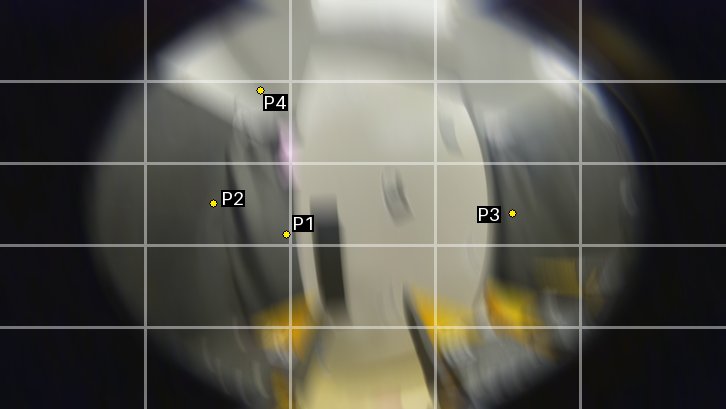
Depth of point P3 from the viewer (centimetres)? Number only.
31.7

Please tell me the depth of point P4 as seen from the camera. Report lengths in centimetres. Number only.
54.2

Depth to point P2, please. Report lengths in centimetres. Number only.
21.4

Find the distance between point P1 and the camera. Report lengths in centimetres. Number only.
24.5

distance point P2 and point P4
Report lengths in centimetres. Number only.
69.3

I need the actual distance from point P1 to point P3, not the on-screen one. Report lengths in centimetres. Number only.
46.8

